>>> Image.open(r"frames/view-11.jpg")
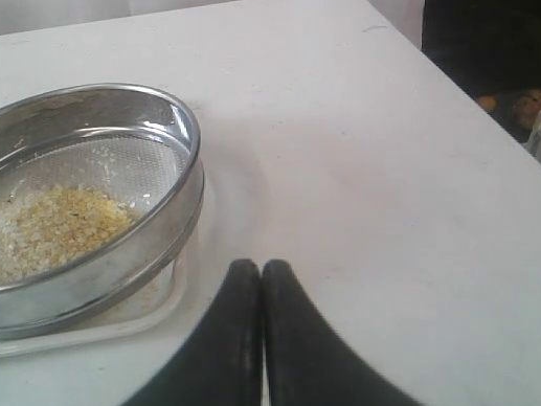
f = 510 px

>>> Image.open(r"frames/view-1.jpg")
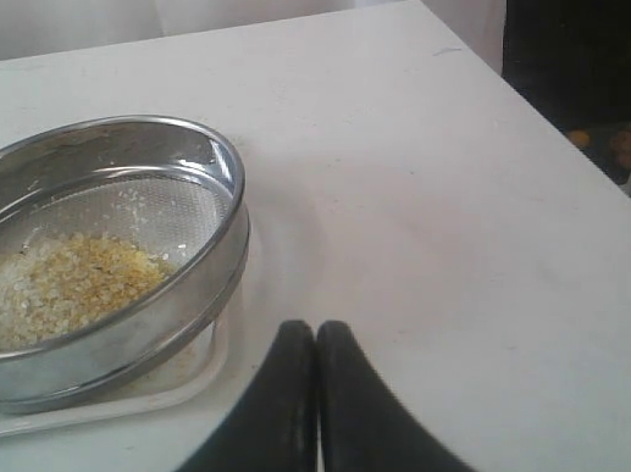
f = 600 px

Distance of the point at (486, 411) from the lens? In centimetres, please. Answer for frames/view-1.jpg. 28.4 centimetres
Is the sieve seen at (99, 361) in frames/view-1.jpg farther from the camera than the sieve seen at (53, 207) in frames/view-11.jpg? no
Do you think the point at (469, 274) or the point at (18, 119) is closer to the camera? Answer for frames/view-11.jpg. the point at (469, 274)
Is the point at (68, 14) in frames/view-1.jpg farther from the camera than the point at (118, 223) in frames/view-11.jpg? yes
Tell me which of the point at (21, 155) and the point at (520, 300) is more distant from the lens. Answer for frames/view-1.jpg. the point at (21, 155)
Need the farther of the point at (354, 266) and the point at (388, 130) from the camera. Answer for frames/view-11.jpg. the point at (388, 130)
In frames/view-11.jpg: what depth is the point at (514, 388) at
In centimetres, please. 26.5 centimetres
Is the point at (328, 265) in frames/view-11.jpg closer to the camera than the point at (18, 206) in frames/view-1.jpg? yes
